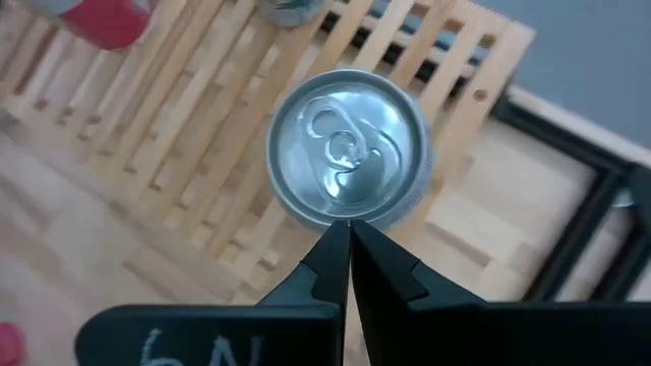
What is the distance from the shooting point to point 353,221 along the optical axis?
10.4 cm

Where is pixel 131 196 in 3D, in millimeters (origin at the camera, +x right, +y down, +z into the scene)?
(-152, 13, 261)

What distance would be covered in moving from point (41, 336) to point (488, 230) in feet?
1.978

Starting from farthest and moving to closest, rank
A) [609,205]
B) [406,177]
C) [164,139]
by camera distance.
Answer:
1. [609,205]
2. [164,139]
3. [406,177]

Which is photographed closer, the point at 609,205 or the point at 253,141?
the point at 253,141

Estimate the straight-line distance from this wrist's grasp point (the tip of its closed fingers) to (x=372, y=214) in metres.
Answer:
0.011

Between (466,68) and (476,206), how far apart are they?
195mm

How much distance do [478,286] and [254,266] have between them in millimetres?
263

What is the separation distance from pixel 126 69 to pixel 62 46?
7.1 centimetres

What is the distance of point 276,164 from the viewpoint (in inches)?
4.83

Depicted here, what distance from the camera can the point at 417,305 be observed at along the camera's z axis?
0.057m

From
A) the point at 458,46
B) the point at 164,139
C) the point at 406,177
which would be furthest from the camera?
the point at 164,139

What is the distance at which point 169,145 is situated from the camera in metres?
0.258

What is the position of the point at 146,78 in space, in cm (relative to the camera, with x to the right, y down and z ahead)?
(-14.2, -8.2, 26.4)

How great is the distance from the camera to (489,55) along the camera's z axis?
224 millimetres

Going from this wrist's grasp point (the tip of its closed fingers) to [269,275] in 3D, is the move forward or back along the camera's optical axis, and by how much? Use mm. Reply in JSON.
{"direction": "forward", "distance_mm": 129}

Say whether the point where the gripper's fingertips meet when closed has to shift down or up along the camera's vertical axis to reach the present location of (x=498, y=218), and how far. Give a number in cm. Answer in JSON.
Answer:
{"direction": "down", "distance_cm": 2.4}

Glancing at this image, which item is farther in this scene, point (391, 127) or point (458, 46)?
point (458, 46)

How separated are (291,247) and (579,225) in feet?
1.013

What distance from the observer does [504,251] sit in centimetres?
36.6

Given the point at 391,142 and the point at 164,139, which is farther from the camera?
the point at 164,139

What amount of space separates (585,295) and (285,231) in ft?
1.094

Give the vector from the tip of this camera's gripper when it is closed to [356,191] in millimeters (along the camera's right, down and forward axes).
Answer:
(1, -14, 9)

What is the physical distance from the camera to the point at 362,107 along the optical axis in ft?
0.390

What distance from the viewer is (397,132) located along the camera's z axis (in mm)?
117

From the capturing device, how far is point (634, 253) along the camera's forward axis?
330mm

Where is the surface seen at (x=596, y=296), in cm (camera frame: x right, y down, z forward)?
(28.4, 12.1, 33.9)
